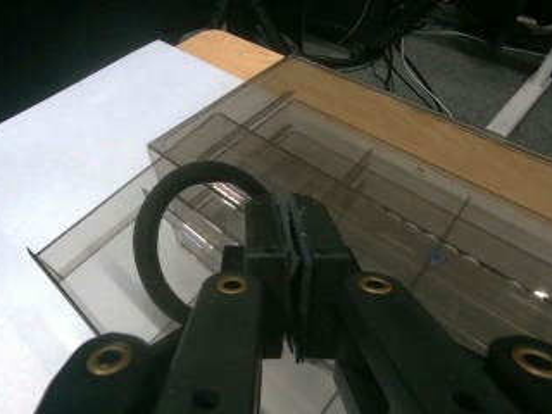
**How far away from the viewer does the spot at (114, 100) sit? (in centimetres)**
40.8 centimetres

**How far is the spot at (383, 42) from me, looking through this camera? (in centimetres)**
156.3 centimetres

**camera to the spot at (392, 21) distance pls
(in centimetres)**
158.5 centimetres

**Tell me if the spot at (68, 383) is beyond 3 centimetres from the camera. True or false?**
true

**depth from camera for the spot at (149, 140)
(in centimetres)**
36.7 centimetres

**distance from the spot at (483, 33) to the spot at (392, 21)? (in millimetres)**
354 millimetres

